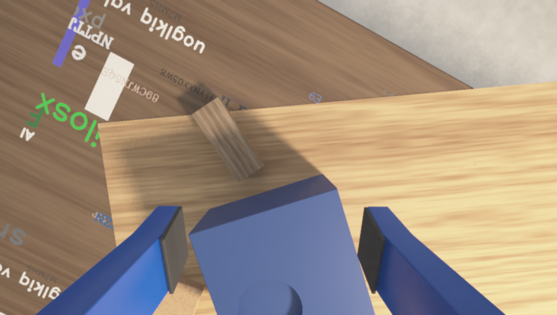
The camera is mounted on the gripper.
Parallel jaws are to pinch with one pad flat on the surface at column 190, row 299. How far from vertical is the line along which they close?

About 0°.

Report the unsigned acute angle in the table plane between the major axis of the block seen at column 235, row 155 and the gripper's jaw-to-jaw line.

About 56°.

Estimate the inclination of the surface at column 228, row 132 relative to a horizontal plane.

About 0°.

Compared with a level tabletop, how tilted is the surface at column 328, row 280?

About 0°.

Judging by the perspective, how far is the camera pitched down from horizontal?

About 84°.

